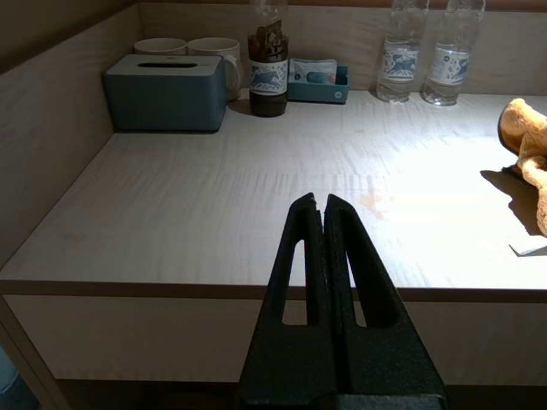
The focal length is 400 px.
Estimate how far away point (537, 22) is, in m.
0.702
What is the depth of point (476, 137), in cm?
62.5
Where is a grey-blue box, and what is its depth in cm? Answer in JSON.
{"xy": [166, 95], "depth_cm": 56.9}
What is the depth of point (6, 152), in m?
0.375
